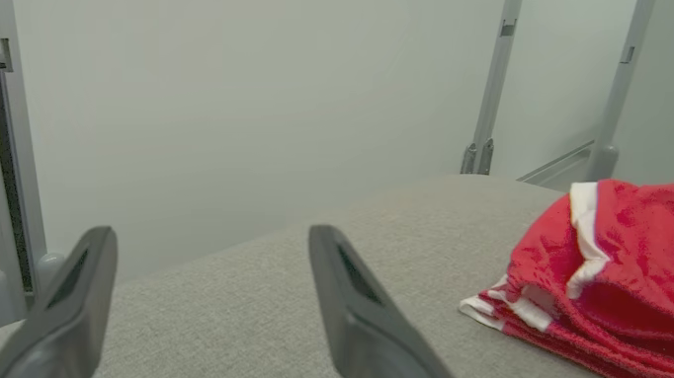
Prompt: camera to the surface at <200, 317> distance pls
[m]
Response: Maybe 0.290 meters.

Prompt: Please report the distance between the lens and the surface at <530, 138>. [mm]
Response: That's 1417 millimeters.

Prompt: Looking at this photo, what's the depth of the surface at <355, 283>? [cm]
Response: About 9.4 centimeters.

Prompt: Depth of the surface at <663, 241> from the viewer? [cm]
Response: Approximately 31.4 centimeters.

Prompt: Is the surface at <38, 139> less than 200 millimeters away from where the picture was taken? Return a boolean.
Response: False

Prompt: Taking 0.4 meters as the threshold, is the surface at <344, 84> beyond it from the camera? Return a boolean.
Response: True

